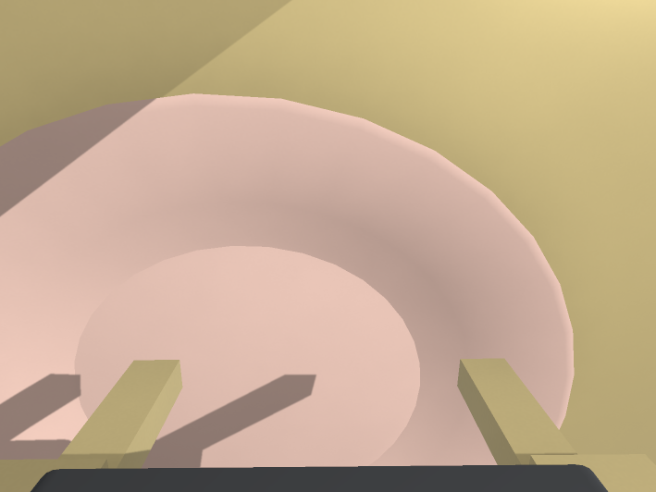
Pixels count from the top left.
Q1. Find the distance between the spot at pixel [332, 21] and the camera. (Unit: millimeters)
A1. Around 121 millimetres

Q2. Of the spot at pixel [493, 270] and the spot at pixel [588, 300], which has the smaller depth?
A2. The spot at pixel [493, 270]

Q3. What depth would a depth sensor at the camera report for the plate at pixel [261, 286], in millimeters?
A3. Around 154 millimetres

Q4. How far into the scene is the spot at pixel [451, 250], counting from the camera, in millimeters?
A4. Around 138 millimetres

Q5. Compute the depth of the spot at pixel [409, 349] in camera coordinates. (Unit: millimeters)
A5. Around 172 millimetres

